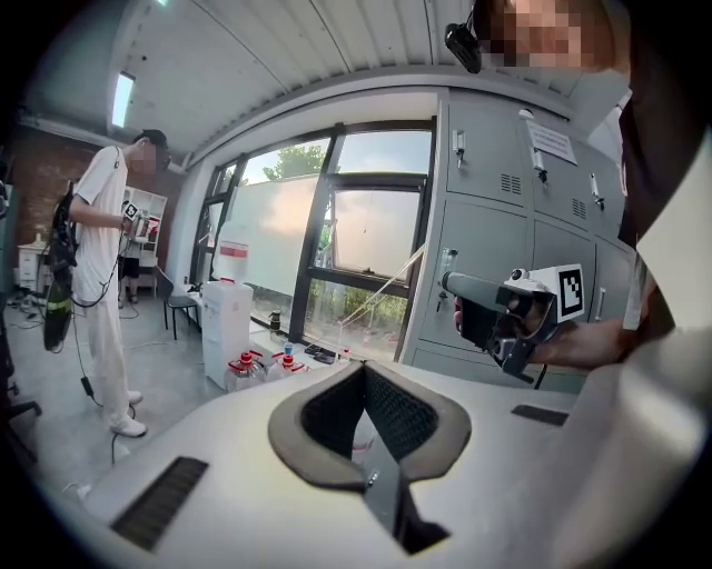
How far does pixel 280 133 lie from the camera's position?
1499 mm

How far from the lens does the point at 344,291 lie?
1.377 meters

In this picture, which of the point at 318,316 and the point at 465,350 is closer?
the point at 465,350

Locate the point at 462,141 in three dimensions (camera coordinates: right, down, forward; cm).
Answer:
(35.0, -46.8, 40.9)

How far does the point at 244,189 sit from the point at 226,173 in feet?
2.689

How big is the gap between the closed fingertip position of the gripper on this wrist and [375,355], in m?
1.354

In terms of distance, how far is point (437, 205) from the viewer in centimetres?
44.7

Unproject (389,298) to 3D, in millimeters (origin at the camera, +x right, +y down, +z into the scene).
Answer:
(251, 136, 1282)

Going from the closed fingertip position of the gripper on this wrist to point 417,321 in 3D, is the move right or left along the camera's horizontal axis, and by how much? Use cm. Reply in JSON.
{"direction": "right", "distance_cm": 16.7}

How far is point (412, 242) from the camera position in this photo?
3.877 feet

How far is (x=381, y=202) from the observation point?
126.6 cm

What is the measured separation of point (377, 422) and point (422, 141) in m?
1.774

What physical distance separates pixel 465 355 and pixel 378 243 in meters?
1.008

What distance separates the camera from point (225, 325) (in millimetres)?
970

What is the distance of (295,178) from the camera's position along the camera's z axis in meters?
1.563

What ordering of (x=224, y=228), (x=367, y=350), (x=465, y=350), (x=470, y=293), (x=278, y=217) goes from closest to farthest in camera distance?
(x=470, y=293), (x=465, y=350), (x=224, y=228), (x=367, y=350), (x=278, y=217)

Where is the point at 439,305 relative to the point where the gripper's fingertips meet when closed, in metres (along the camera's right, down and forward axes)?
(0.226, 0.015, 0.335)

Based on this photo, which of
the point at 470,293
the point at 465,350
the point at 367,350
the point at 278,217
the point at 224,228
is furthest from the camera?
the point at 278,217

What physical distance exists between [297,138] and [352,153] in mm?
830

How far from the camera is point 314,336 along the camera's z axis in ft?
4.852

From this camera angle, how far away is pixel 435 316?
449mm

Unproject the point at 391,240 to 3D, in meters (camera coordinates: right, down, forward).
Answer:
(0.253, -0.308, 1.240)

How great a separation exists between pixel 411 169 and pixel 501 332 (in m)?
1.428

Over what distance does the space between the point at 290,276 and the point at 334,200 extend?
31.81 inches

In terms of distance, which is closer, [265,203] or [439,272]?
[439,272]

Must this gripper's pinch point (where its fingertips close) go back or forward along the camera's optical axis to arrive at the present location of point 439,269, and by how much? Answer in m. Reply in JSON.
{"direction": "forward", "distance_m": 0.337}

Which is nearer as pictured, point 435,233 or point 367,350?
point 435,233
